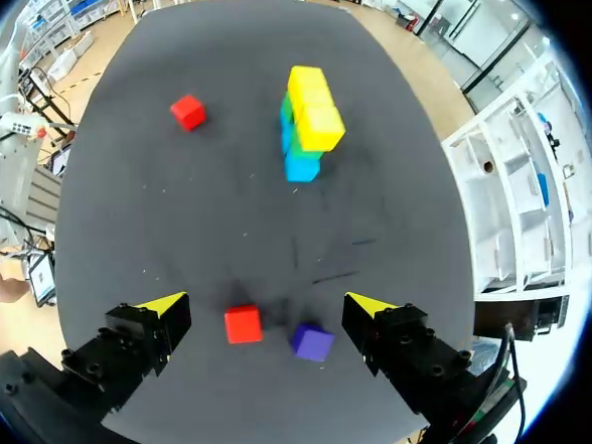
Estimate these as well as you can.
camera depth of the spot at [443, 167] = 0.320 metres
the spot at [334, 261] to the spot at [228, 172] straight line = 0.156 metres
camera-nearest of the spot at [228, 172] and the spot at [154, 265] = The spot at [154, 265]
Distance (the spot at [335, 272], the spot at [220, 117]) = 0.240 metres
